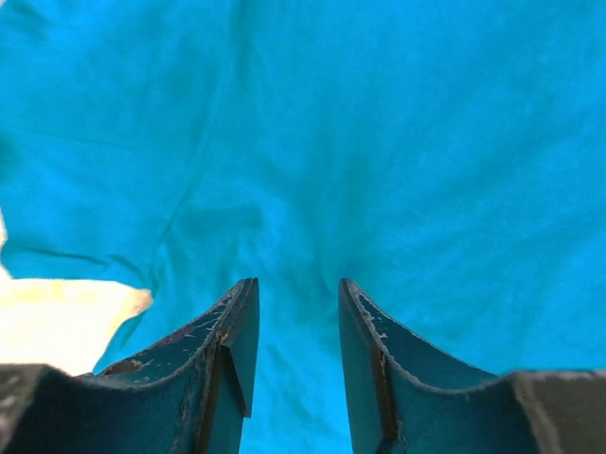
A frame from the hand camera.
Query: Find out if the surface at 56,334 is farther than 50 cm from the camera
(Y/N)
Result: N
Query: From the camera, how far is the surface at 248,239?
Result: That's 18.1 cm.
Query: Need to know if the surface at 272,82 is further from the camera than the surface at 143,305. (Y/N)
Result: N
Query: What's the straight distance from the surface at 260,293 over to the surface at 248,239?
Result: It comes to 2.5 cm.
